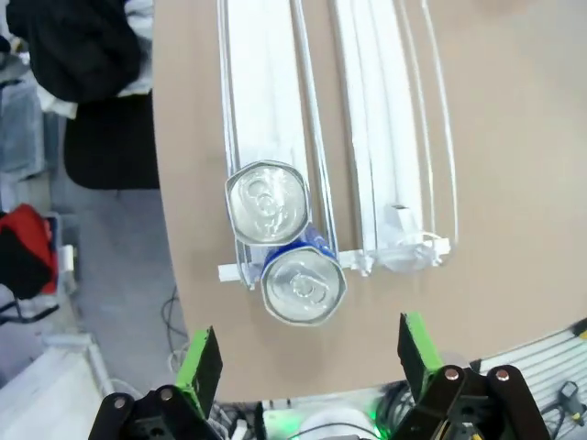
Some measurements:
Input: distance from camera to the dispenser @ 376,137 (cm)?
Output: Roughly 31.9 cm.
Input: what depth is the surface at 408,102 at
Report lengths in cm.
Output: That's 31.5 cm.
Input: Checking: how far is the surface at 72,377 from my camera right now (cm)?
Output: Close to 112.8 cm.
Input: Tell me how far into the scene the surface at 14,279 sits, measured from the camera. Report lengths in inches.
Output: 37.4 in, roughly.
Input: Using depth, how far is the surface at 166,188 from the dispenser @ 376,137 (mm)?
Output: ~221 mm
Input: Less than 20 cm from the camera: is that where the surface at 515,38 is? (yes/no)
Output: no
